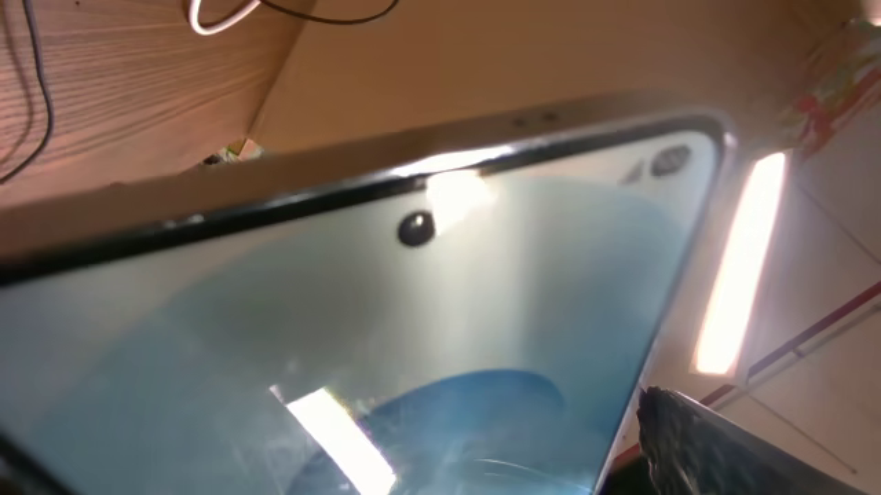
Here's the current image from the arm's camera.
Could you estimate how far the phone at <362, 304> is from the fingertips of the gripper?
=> Around 0.045 meters, I'd say.
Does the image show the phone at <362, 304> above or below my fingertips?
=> The phone at <362, 304> appears above the fingertips in the image.
